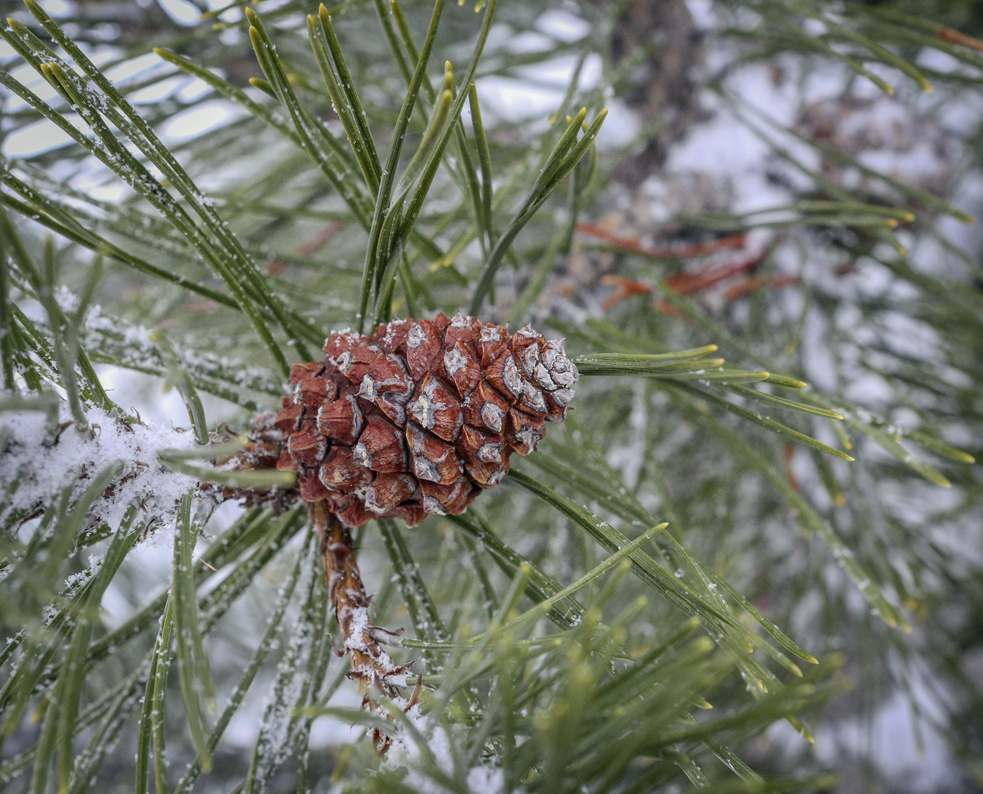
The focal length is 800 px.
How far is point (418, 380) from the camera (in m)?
0.138
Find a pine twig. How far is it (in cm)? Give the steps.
Position in the image: (359, 620)
Opposite edges: (319, 502), (388, 746)
Size in the image = √((388 - 319)² + (746 - 502)²) = 254 px
Actual size ≈ 4.4 cm
Distance = focal length · actual size / size in the image = 800 · 4.4 / 254 = 13.9 cm
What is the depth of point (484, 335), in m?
0.140
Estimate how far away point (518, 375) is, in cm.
13.6
